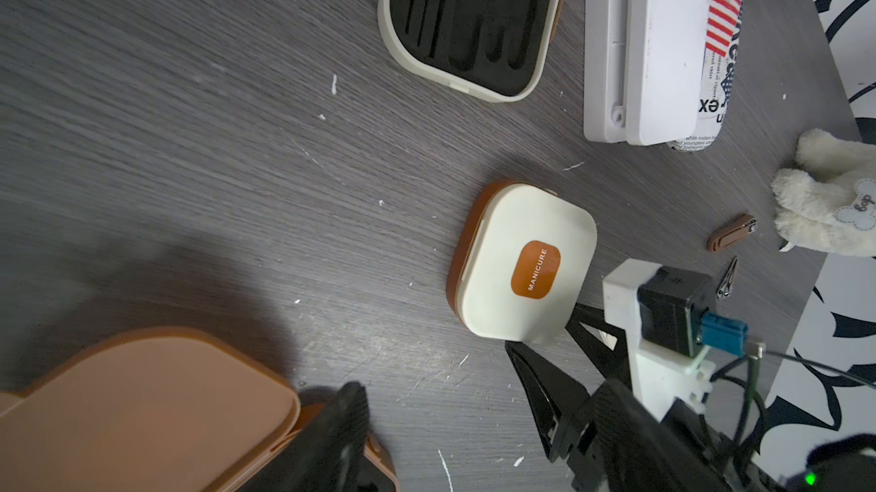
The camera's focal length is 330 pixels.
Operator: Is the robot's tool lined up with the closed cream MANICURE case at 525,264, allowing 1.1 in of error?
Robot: no
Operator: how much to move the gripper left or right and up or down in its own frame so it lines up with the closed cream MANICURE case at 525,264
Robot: 0.036 m to the right, 0.044 m down
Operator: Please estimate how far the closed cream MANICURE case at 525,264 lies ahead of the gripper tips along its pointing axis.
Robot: roughly 0.129 m
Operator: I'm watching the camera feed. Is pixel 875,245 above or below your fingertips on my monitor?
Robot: above
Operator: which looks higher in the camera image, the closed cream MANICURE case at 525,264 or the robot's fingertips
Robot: the closed cream MANICURE case at 525,264
